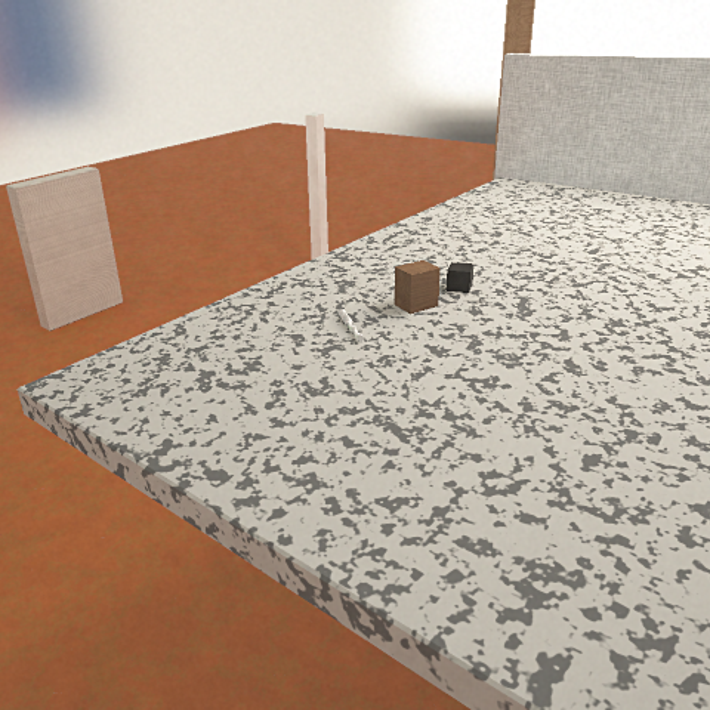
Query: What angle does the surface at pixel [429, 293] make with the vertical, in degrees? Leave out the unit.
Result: 0
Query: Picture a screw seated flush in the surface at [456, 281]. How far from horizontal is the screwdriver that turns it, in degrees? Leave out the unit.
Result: 0
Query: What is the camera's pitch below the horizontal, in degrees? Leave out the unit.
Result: 28
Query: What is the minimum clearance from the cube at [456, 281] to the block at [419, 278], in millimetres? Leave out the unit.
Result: 32
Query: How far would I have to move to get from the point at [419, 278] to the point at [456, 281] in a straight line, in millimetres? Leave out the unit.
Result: 72
